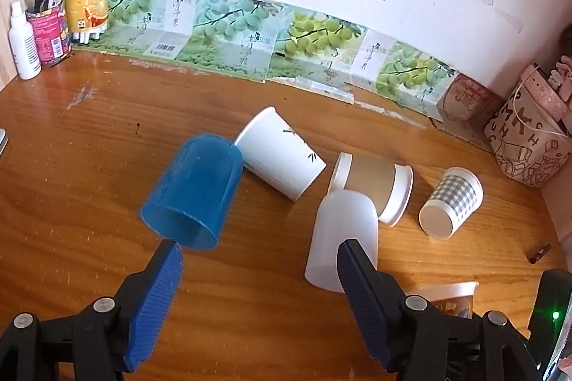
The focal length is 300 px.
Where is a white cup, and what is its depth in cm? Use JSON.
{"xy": [273, 149], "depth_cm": 29.4}
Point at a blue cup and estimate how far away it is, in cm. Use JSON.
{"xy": [187, 206], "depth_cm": 23.1}
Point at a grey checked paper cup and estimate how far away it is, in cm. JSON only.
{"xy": [456, 195], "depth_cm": 30.5}
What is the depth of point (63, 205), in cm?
26.1
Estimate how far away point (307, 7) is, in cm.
44.8
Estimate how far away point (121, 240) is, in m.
0.256
